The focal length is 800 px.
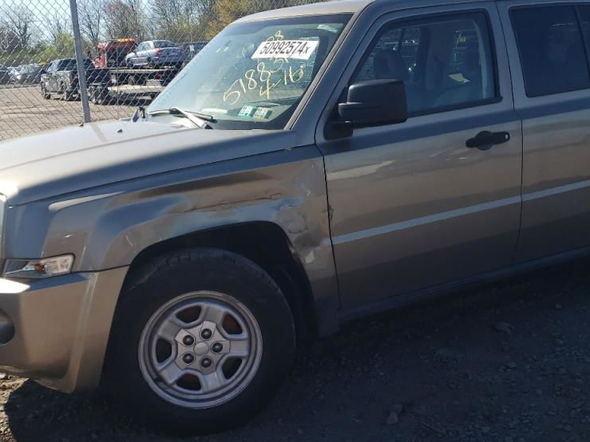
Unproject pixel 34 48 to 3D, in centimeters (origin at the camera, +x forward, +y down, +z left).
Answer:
(784, -168, 252)

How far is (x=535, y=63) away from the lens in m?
4.62

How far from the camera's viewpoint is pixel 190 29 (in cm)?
907

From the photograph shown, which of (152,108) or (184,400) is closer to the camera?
(184,400)

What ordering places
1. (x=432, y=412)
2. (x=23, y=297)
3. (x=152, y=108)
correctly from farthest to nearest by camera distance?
(x=152, y=108) > (x=432, y=412) > (x=23, y=297)

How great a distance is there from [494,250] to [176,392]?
6.49ft

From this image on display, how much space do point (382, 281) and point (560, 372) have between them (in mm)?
1081

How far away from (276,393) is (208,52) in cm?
213

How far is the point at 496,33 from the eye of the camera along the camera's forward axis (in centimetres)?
449

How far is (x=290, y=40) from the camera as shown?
4360 millimetres

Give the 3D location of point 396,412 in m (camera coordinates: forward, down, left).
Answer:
(3.85, 0.93, -0.49)

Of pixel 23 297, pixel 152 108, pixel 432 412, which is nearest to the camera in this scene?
pixel 23 297

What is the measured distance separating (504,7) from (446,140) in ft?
3.21

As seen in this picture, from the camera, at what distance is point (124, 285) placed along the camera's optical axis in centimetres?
347

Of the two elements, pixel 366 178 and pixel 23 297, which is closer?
pixel 23 297

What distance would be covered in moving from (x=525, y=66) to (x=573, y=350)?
1643 mm

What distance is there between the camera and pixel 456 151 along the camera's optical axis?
422 cm

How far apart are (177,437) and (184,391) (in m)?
0.22

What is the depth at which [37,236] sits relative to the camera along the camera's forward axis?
3249 mm

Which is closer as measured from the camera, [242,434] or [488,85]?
[242,434]

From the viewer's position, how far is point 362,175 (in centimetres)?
393

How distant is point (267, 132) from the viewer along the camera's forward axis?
3.84 meters

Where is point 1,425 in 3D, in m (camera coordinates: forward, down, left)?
(3.89, 0.98, 1.41)
